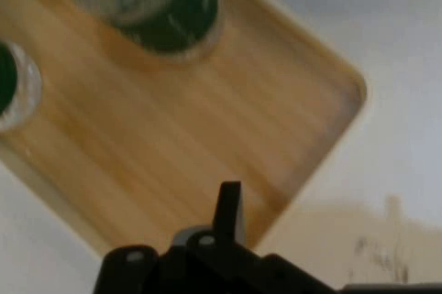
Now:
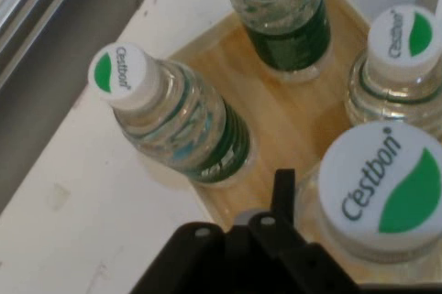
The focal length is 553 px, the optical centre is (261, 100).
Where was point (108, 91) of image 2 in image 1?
out of view
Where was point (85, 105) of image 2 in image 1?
out of view
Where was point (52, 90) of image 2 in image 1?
out of view
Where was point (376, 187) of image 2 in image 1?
out of view
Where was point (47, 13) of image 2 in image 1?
out of view
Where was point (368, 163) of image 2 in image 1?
out of view
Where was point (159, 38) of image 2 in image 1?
out of view
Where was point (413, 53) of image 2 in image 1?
out of view
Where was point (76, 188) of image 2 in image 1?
out of view
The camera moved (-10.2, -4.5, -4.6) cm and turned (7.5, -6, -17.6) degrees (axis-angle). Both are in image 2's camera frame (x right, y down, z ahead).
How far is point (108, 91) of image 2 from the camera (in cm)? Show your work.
In image 1: out of view, so can't triangulate
Depth ≈ 27.4 cm
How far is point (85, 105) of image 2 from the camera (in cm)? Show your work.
In image 1: out of view, so can't triangulate
Depth ≈ 50.0 cm
